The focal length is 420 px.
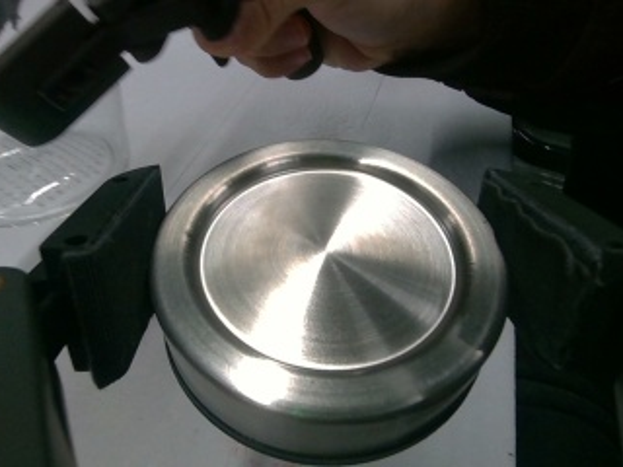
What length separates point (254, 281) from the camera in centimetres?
8.5

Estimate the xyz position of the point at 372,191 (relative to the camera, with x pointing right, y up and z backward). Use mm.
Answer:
(14, 10, -101)

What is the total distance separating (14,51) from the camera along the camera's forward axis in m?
0.10

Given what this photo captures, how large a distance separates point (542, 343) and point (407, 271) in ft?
0.10

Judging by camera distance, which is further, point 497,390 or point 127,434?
point 497,390

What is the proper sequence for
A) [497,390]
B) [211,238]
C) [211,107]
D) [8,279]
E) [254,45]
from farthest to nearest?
1. [211,107]
2. [497,390]
3. [254,45]
4. [211,238]
5. [8,279]

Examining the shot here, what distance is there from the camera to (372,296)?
3.28 inches

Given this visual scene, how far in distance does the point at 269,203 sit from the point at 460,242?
1.70 inches

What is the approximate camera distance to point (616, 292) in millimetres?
72

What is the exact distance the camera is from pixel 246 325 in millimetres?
79

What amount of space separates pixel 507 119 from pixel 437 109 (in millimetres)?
56

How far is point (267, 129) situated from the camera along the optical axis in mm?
290

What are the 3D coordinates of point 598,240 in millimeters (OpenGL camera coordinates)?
(48, -1, -73)

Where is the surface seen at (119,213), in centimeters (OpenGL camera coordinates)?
(-3.8, 0.4, -8.1)

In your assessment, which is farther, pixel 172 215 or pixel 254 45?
pixel 254 45

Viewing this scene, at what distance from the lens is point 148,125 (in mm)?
278

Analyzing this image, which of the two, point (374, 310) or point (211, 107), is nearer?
point (374, 310)

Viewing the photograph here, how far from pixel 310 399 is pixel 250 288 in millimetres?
25

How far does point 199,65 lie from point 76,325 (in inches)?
12.03

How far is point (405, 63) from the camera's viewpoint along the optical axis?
202 millimetres

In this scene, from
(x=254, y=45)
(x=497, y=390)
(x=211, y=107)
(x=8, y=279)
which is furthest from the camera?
(x=211, y=107)

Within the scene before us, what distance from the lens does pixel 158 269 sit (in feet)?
0.28

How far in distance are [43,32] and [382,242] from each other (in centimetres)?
9.9
